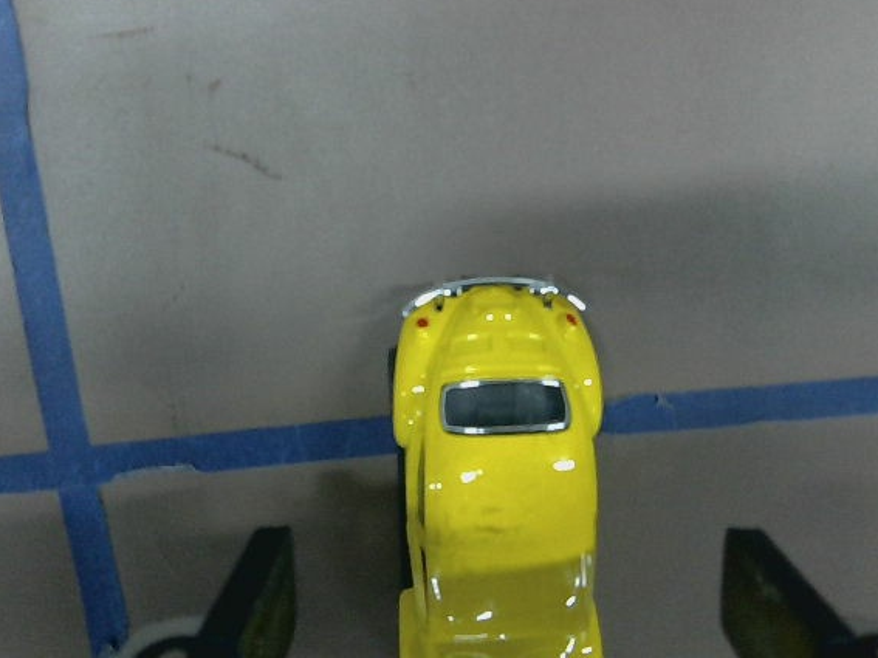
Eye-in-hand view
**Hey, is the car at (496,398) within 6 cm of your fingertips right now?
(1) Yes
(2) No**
1

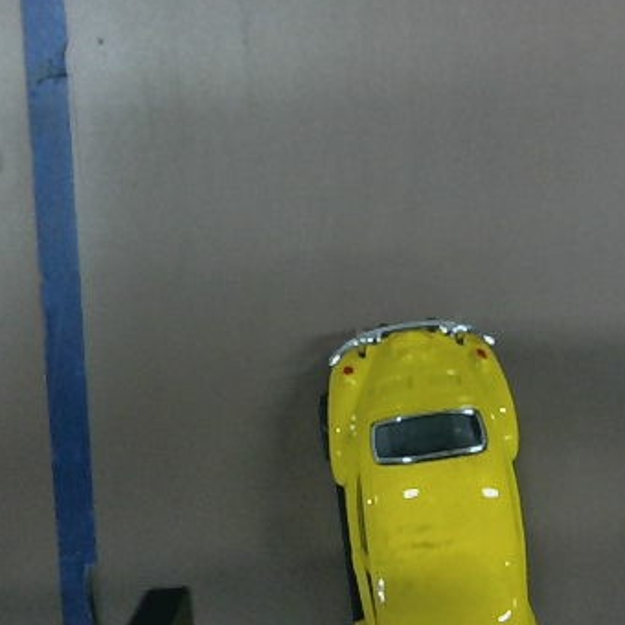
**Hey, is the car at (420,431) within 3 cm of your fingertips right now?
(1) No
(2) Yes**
1

